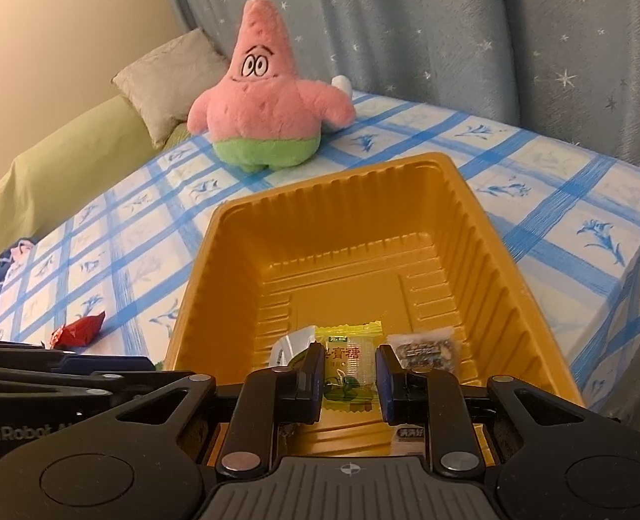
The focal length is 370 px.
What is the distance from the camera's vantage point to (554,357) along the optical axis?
0.454 feet

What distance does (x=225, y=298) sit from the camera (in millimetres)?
280

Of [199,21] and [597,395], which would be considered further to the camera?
[199,21]

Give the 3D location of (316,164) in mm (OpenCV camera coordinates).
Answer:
(-6, -130, 497)

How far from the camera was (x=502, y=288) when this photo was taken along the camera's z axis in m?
0.182

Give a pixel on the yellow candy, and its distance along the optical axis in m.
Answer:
(349, 366), 0.134 m

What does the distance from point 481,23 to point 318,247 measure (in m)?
0.378

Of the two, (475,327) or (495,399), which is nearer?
(495,399)

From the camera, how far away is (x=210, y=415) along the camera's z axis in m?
0.083

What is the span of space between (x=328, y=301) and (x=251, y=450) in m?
0.239

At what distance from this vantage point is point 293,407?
0.297 feet

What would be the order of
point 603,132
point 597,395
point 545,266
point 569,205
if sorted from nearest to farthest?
point 545,266 < point 569,205 < point 597,395 < point 603,132

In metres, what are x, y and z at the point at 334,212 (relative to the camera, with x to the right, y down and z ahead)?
(0.013, -0.042, 0.327)

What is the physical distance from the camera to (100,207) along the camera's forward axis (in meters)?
0.649

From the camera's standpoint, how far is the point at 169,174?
0.645 m

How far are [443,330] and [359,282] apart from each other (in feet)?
0.323

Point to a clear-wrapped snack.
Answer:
[426, 348]

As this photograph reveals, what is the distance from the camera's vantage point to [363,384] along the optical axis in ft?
0.419

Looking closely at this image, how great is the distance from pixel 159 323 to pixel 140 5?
165.2 cm
